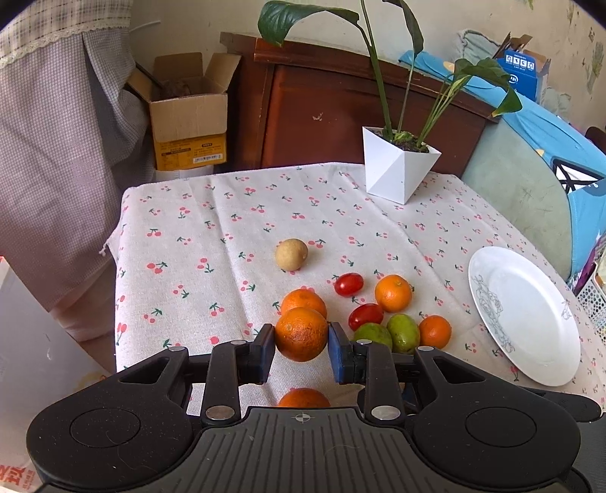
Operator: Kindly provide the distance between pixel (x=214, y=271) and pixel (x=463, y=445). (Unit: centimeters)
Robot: 21.4
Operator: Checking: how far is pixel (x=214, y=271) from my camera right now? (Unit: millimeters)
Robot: 226
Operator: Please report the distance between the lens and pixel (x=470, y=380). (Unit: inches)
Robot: 2.9
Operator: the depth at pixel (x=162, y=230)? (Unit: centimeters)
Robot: 24.5
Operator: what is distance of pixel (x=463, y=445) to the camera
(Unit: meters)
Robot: 0.044
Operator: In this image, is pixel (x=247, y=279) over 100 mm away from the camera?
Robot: Yes
